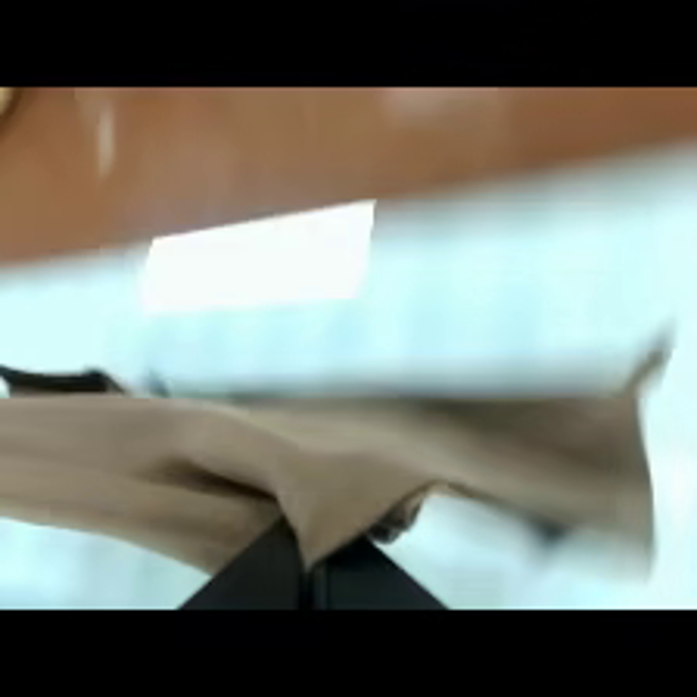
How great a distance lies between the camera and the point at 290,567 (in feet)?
0.498

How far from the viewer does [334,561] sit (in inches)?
6.15

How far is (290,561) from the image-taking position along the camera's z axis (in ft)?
0.507
